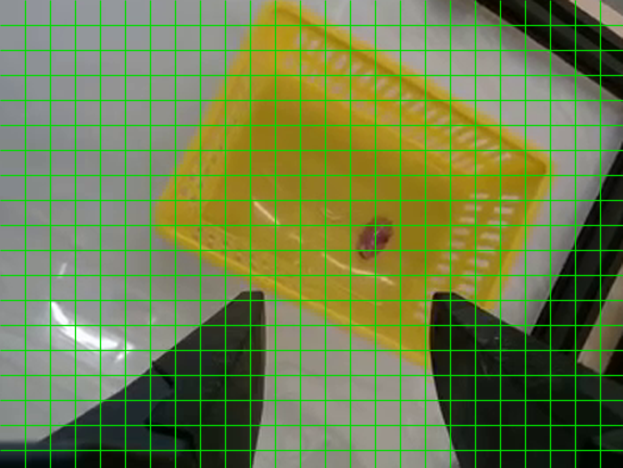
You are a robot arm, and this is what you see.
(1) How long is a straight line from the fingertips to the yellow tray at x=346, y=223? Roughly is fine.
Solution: 20 centimetres
